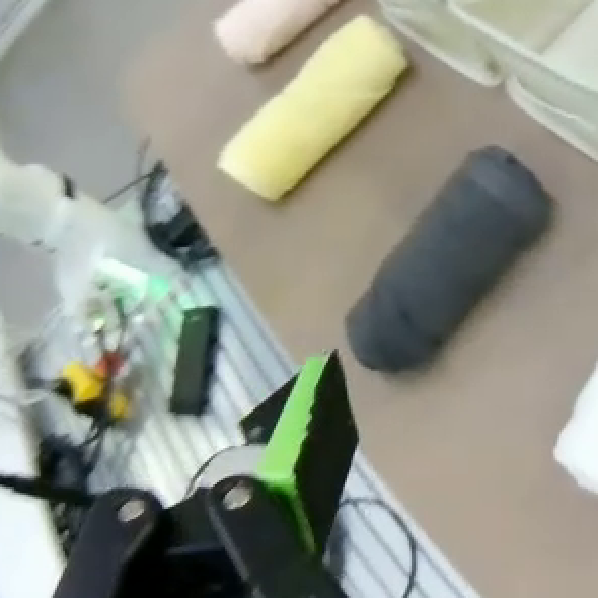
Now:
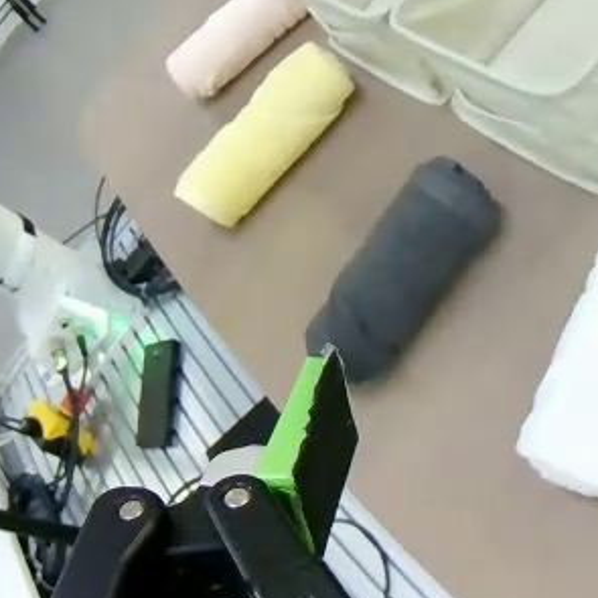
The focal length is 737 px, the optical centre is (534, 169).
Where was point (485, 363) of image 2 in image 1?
[528, 360]
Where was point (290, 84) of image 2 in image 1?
[340, 61]
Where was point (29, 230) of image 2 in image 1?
[68, 191]
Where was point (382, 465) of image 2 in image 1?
[416, 455]
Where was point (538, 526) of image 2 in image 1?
[570, 530]
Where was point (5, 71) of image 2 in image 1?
[55, 19]
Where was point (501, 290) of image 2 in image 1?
[549, 286]
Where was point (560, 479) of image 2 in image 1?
[595, 488]
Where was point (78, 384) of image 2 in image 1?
[113, 346]
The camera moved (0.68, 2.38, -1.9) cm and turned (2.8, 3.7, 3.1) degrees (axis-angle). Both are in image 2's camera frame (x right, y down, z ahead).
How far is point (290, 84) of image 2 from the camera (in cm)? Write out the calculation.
In image 1: (340, 61)
Lens distortion: too large to triangulate
Estimated depth ≈ 74.5 cm
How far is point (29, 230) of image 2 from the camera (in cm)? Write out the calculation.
In image 1: (68, 191)
Lens distortion: too large to triangulate
Estimated depth ≈ 86.6 cm
